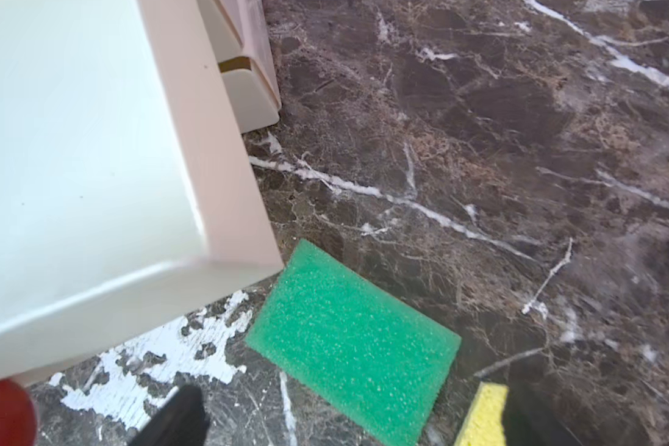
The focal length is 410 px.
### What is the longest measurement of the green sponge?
Approx. 11.3 centimeters.

